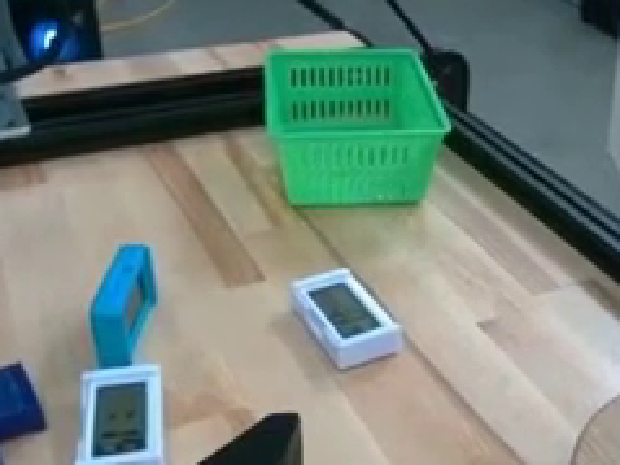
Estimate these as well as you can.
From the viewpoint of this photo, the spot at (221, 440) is 378 mm away.
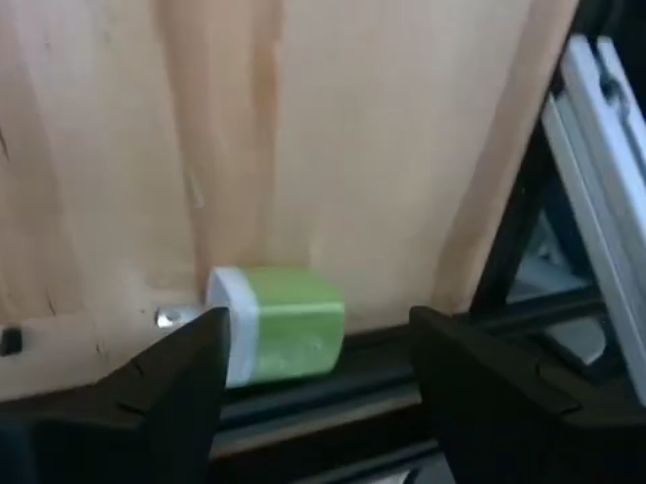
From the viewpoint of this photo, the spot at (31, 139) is 92 mm away.
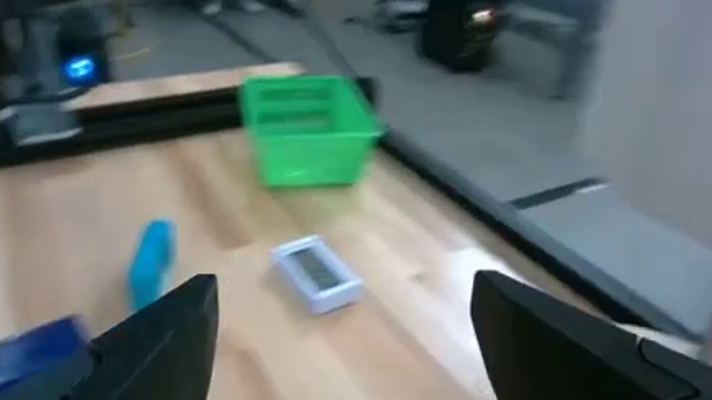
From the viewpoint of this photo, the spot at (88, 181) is 469 mm away.
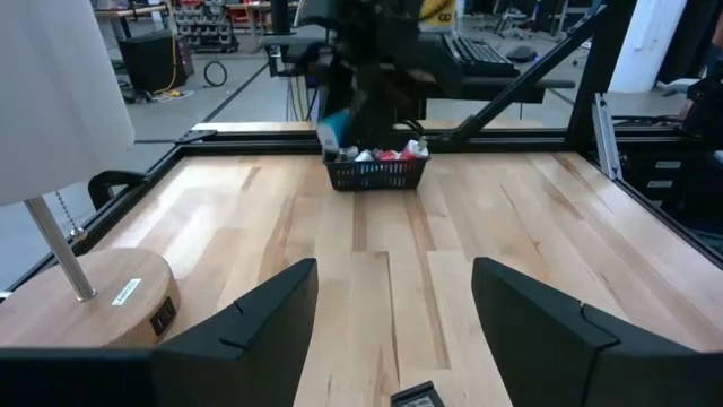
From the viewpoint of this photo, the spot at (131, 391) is 36 mm away.
